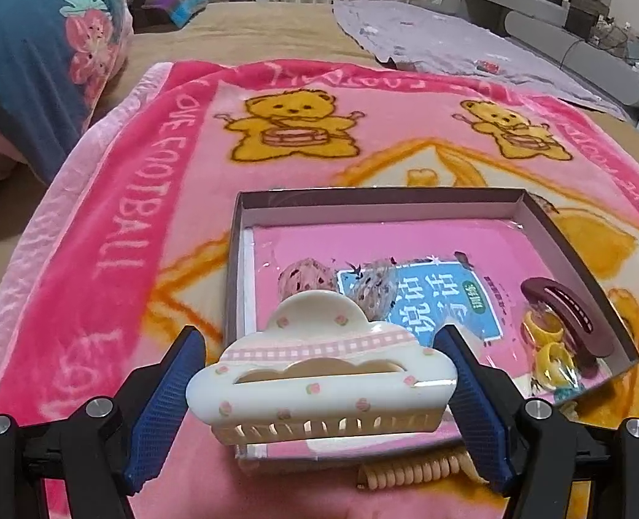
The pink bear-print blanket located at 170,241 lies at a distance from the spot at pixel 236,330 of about 13.6 cm.
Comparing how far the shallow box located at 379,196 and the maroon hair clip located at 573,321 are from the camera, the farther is the shallow box.
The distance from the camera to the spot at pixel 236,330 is 24.1 cm.
